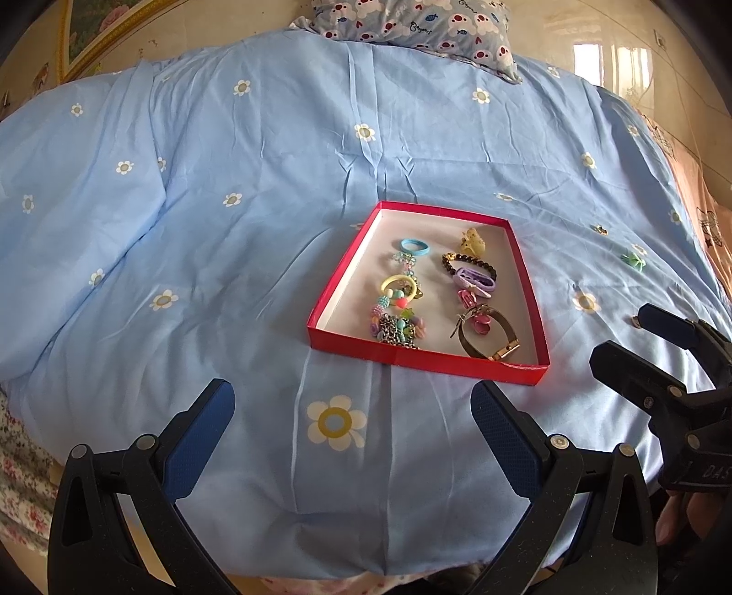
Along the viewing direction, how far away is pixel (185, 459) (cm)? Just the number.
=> 6.2
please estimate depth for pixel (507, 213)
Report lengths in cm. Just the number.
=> 41.4
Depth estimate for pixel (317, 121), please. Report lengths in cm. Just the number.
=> 52.5
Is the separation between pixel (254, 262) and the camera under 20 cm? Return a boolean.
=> false
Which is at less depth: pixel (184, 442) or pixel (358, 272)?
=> pixel (184, 442)
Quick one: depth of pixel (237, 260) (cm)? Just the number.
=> 39.6
